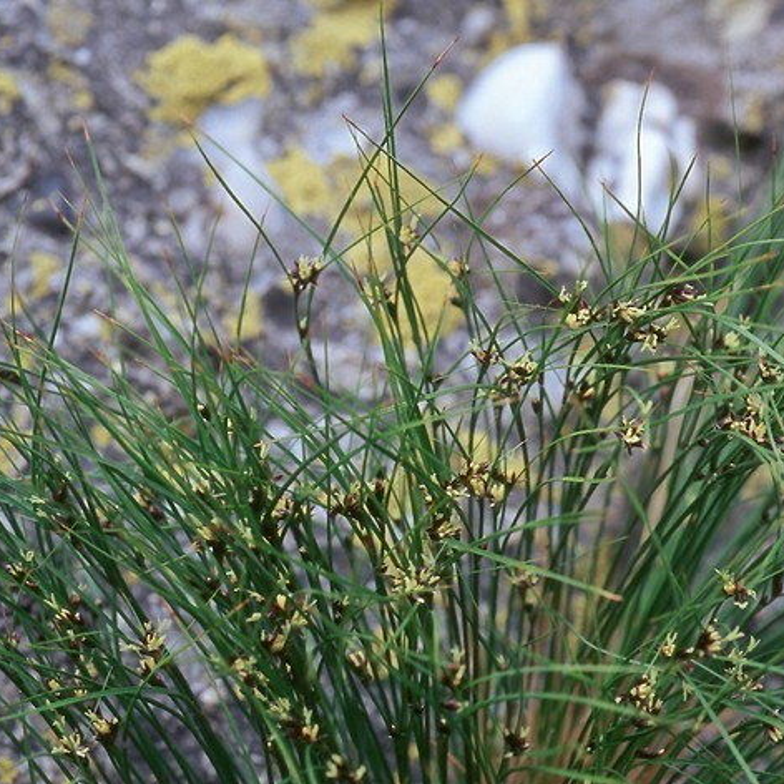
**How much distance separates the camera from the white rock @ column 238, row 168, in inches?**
18.4 inches

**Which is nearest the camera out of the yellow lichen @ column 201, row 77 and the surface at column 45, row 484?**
the surface at column 45, row 484

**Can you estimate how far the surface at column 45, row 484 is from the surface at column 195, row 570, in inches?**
1.3 inches

